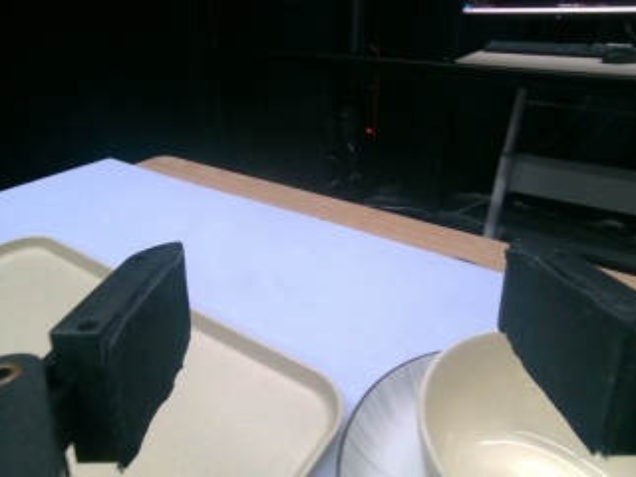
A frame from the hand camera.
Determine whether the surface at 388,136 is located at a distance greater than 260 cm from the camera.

No.

